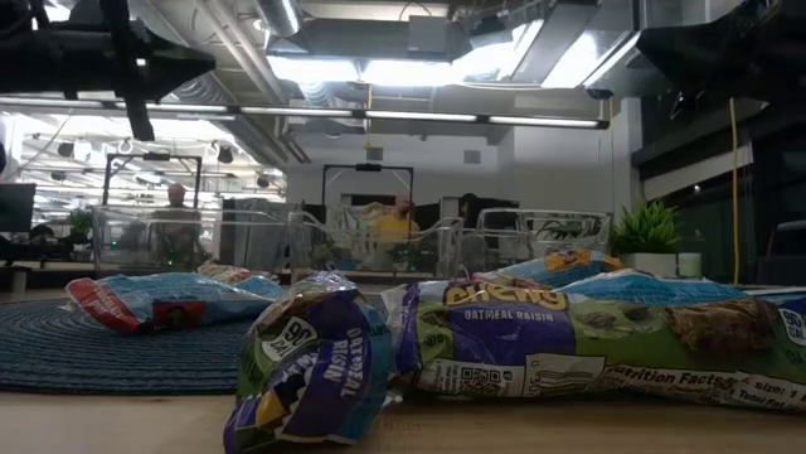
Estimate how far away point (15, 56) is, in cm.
36.9
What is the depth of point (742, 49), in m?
0.37
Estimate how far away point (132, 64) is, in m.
0.44
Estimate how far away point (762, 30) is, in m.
0.33
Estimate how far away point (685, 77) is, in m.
0.42
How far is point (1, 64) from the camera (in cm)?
36.6
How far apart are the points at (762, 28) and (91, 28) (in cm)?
61.0
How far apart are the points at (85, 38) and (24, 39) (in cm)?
4.5
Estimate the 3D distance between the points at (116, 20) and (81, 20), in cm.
7.1
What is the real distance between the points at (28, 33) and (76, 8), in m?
0.07
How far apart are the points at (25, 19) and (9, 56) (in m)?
0.07
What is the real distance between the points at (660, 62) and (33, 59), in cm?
60.8
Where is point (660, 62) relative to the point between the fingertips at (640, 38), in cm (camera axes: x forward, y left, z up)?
-0.1, -2.0, -2.5
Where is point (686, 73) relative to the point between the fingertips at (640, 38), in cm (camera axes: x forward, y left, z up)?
-0.5, -4.5, -3.9
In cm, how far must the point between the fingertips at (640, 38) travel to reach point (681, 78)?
6.0
